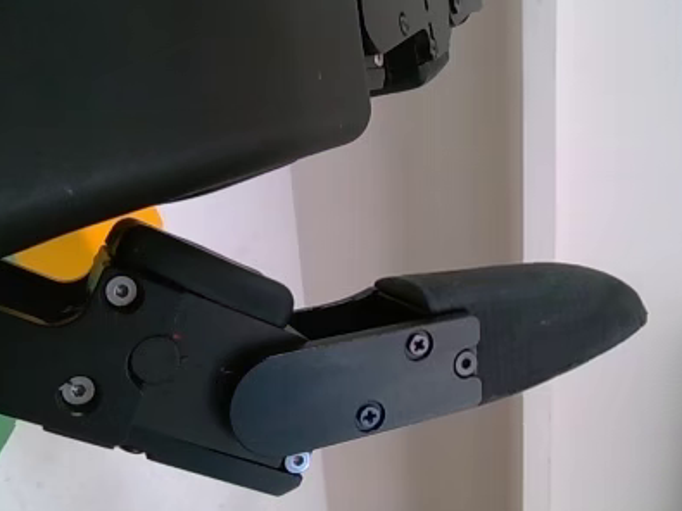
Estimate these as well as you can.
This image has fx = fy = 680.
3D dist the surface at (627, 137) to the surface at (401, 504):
41 cm
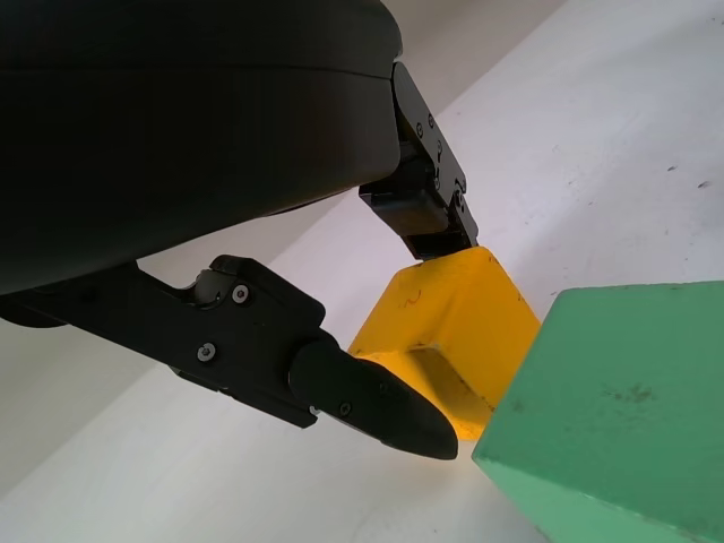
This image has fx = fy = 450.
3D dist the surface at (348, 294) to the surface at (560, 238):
13 cm
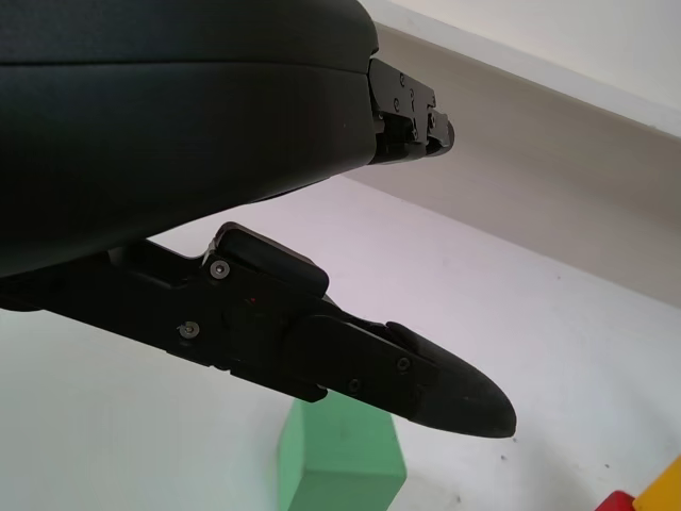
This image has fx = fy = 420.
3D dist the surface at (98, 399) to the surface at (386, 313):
23 cm
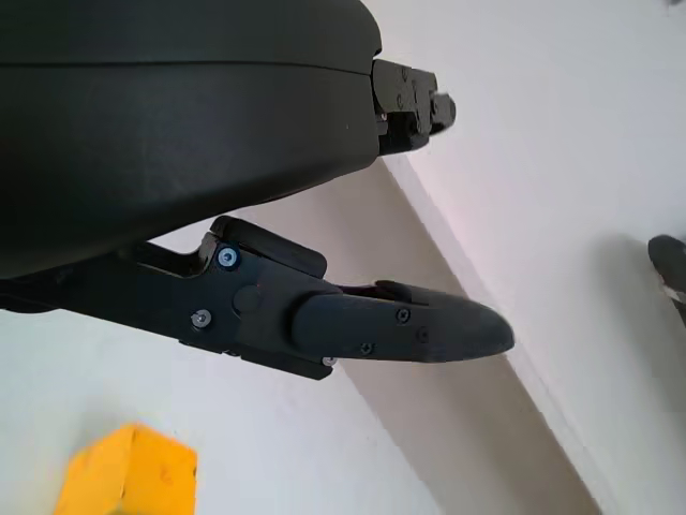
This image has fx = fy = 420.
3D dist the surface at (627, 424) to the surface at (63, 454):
83 cm
